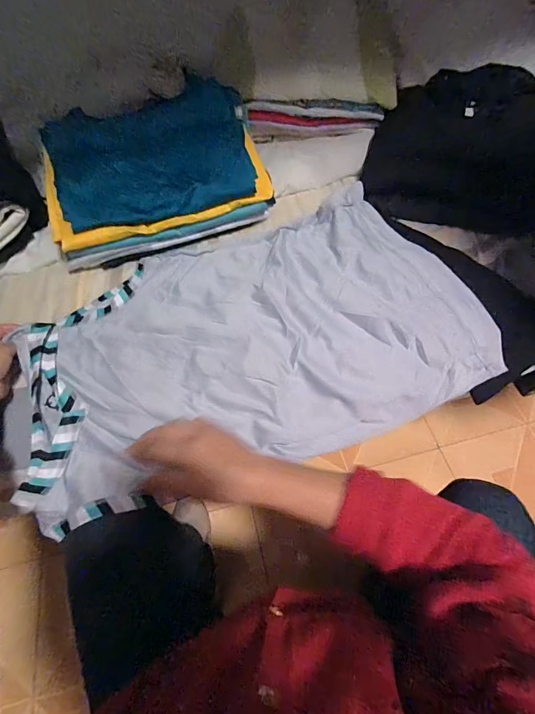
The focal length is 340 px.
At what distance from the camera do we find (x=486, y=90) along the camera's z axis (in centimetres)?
64.6

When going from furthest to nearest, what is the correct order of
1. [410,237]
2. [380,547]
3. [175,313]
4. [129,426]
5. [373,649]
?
[410,237], [175,313], [129,426], [380,547], [373,649]

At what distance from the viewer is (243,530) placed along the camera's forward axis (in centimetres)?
78.5

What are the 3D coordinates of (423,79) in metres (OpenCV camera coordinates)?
(0.314, -0.557, 0.685)

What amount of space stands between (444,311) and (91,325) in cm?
52.2

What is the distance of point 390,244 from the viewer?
1.872 ft

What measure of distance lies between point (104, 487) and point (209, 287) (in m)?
0.32

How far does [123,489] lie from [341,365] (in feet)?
1.07

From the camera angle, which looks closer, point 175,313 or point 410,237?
point 175,313

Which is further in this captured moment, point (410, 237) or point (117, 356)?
point (410, 237)

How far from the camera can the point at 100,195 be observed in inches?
20.34

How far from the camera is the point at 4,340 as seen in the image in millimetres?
472

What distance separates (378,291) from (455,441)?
572mm

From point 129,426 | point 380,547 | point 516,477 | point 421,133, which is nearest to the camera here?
point 380,547

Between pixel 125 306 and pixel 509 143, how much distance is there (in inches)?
28.45

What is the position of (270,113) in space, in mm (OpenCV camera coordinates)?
(5, -472, 658)

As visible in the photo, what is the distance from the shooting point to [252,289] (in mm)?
531

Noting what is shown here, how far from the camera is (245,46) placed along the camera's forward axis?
608 mm

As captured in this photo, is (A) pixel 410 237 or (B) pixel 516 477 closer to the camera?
(A) pixel 410 237

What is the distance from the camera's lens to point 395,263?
54.7cm

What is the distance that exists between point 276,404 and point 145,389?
0.609ft

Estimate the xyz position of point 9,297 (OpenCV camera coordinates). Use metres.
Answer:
(-0.434, -0.100, 0.563)

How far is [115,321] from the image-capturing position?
1.689ft
